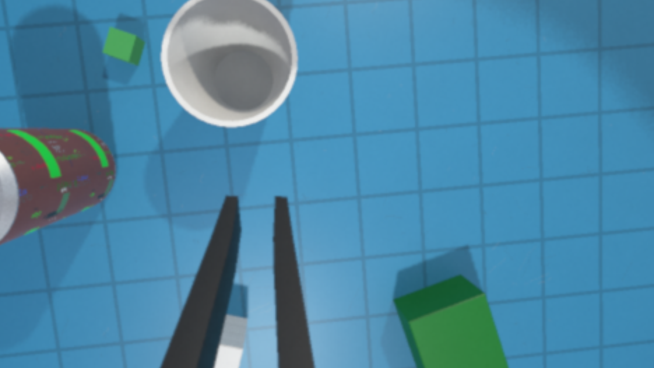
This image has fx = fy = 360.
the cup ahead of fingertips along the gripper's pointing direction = 0.194 m
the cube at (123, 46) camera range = 0.273 m
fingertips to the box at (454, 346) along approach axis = 0.045 m
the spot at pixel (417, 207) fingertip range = 0.225 m
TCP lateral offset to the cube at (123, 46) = 0.114 m left
